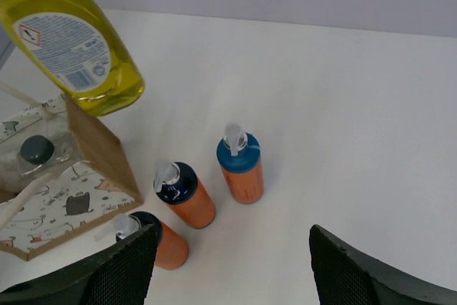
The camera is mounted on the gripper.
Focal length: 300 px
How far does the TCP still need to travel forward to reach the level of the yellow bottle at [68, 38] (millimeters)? 212
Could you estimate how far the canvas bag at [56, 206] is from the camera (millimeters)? 434
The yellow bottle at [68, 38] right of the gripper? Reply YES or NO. NO
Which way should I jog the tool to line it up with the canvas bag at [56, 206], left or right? left
